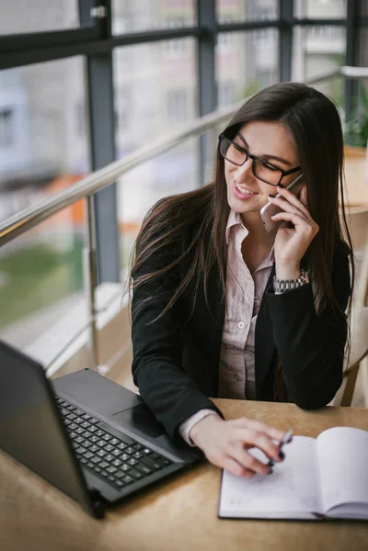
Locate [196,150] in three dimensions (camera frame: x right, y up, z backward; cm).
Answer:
(8, 77, -454)

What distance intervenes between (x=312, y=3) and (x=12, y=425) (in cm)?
561

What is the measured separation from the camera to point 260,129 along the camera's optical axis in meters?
1.32

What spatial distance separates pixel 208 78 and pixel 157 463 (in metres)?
3.78

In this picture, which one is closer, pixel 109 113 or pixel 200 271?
pixel 200 271

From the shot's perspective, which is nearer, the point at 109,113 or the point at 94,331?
the point at 94,331

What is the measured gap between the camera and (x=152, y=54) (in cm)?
385

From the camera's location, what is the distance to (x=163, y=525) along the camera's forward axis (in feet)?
2.96

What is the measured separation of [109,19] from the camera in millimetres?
3002

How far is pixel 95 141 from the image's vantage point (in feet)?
10.7

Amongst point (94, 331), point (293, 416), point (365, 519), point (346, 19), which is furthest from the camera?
point (346, 19)

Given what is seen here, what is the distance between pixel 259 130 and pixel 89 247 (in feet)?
3.29

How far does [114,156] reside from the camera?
10.8 ft

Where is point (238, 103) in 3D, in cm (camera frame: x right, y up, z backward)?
(28, 87, -374)

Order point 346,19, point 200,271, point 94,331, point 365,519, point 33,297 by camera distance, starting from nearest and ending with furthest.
point 365,519 → point 200,271 → point 94,331 → point 33,297 → point 346,19

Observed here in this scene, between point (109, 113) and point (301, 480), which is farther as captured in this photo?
point (109, 113)

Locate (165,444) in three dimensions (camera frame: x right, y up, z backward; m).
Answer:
(-0.03, -0.24, -1.07)

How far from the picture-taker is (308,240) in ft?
4.43

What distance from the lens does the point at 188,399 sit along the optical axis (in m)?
1.13

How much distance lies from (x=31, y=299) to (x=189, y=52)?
6.76 ft

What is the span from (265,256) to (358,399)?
1.20 metres

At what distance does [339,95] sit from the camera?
5.95 meters

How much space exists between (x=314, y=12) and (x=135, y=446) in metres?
5.50
